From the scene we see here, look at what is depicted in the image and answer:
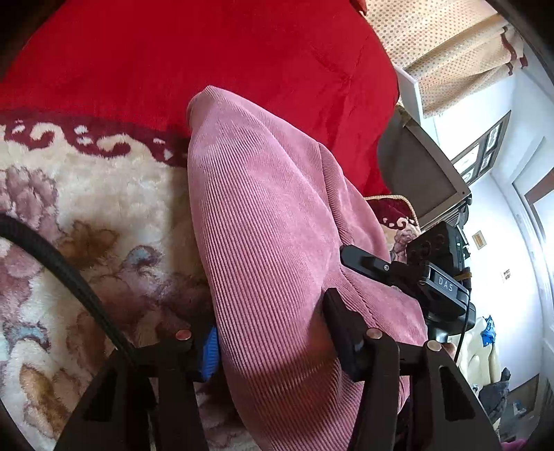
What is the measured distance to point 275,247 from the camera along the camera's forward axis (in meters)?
0.109

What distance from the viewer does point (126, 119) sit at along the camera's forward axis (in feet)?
0.658

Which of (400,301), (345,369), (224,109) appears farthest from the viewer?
(224,109)

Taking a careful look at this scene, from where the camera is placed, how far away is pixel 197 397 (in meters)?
0.099

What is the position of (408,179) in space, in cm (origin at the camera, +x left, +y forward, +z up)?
(-58.6, 78.5, 26.1)

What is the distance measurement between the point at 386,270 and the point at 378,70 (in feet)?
2.032

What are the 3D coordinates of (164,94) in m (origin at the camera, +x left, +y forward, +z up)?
(0.159, 0.219, 0.205)

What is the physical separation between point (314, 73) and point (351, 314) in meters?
0.445

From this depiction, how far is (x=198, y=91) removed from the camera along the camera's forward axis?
0.247 meters

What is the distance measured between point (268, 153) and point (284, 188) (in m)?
0.030

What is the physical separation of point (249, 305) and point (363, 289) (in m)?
0.079

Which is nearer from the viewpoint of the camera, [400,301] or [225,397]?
[225,397]

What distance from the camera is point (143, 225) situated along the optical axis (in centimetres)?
14.4

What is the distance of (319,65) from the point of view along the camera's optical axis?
32.8 centimetres

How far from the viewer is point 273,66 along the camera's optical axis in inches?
11.28

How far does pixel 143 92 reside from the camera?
0.199 m

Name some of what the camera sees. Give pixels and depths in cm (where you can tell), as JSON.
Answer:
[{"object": "plush floral blanket", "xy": [87, 208]}, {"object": "red quilt", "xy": [208, 52]}, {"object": "black cable", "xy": [69, 271]}, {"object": "pink corduroy garment", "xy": [263, 226], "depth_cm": 11.3}, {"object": "grey panel", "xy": [416, 173], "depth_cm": 75.8}]

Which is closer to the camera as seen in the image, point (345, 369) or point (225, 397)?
point (345, 369)
